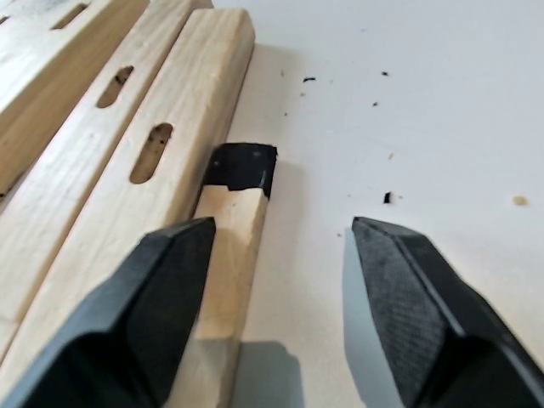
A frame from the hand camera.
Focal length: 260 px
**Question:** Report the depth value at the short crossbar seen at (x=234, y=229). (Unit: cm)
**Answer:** 9.7 cm

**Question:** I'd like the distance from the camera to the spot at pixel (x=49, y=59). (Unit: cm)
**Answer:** 13.9 cm

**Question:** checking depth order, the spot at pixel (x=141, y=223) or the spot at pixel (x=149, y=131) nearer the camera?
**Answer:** The spot at pixel (x=141, y=223)

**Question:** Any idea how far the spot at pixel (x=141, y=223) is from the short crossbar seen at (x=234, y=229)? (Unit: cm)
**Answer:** 3.2 cm

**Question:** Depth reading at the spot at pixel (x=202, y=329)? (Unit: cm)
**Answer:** 8.2 cm

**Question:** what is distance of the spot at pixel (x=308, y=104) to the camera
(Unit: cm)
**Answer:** 13.4 cm

